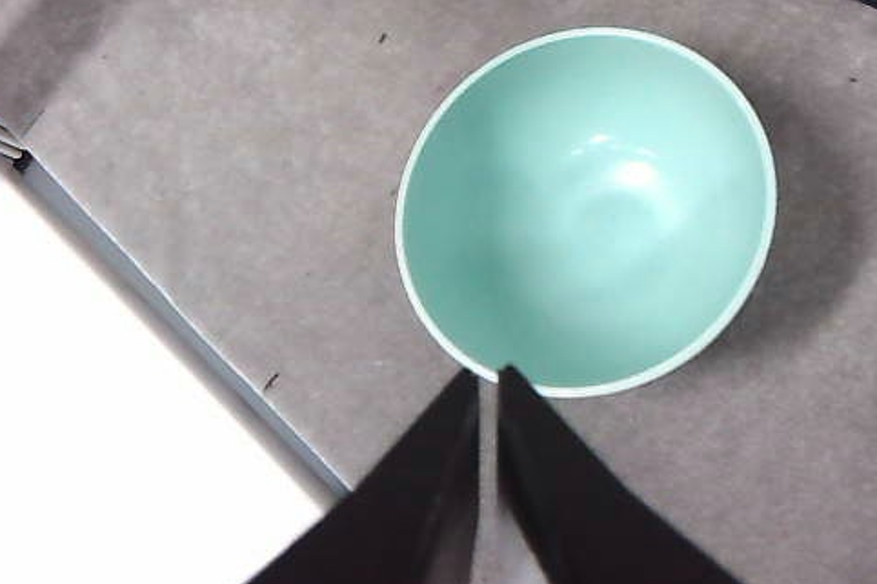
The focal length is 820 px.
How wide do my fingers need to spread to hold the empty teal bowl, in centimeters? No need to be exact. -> 12 cm.
